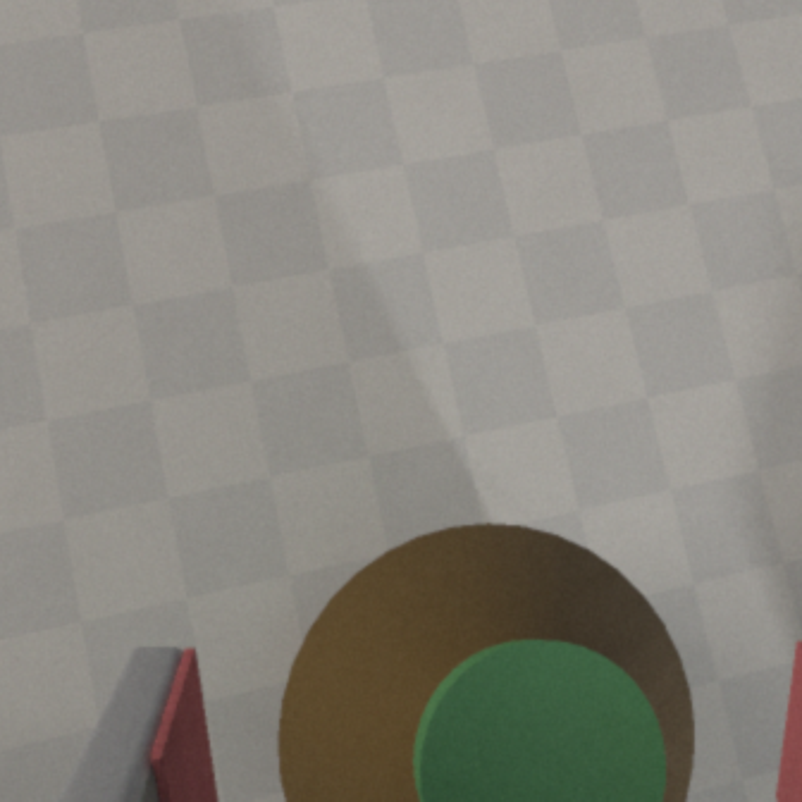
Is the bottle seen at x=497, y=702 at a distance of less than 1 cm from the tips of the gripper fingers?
No.
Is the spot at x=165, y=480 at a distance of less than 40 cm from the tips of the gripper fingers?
Yes.
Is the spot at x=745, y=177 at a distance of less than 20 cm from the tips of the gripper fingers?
No.
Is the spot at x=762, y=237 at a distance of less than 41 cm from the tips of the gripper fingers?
Yes.
